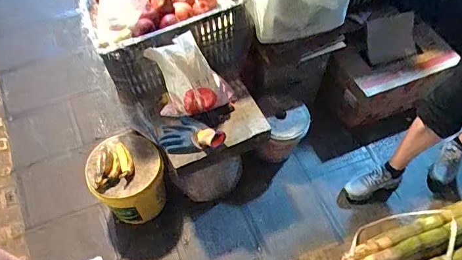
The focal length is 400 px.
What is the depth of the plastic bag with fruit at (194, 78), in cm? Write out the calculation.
Opposite edges: (180, 34), (206, 112)
Real span ≈ 26.1 cm
Apparent span = √((206 - 180)² + (112 - 34)²) = 82 px
Depth = focal length × real span / apparent span = 400 × 26.1 / 82 = 127.3 cm
